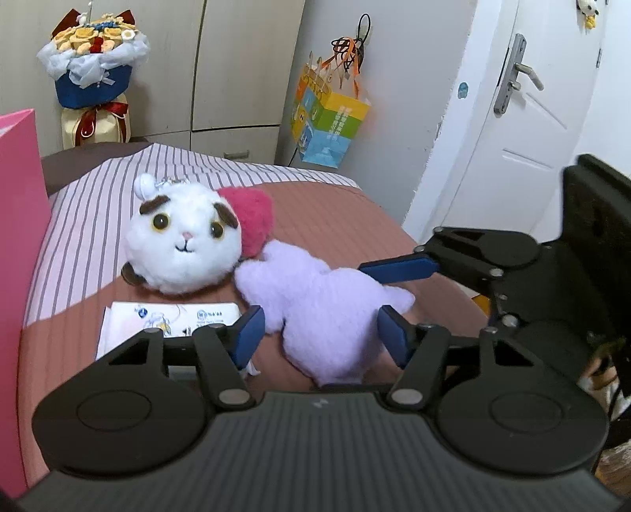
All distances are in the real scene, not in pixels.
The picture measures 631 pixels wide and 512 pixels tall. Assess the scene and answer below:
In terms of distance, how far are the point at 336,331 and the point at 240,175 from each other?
248 mm

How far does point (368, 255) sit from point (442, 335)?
18.0cm

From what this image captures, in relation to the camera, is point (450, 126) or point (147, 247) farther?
point (450, 126)

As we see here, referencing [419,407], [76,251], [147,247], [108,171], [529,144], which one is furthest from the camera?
[529,144]

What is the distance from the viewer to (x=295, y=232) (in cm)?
26.9

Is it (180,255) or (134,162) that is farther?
(134,162)

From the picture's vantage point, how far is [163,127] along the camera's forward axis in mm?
784

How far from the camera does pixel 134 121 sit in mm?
711

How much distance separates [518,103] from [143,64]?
3.381 ft

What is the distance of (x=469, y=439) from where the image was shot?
0.04 meters

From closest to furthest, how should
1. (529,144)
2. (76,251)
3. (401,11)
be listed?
(76,251), (401,11), (529,144)

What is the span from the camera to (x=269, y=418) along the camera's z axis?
0.05m

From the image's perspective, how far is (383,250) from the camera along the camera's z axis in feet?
0.93

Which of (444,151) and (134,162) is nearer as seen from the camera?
(134,162)

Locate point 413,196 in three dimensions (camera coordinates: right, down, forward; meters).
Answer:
(0.206, -0.101, 0.611)

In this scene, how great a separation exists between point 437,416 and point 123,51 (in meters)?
0.70

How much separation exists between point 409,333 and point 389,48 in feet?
2.27

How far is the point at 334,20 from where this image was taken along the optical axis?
0.71 meters

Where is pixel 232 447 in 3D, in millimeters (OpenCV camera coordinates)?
(-15, 37, 42)

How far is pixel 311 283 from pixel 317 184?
0.726ft

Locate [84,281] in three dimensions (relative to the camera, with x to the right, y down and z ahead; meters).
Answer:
(-0.169, 0.027, 0.163)

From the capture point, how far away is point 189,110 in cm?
80.4

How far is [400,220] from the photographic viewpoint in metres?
0.65
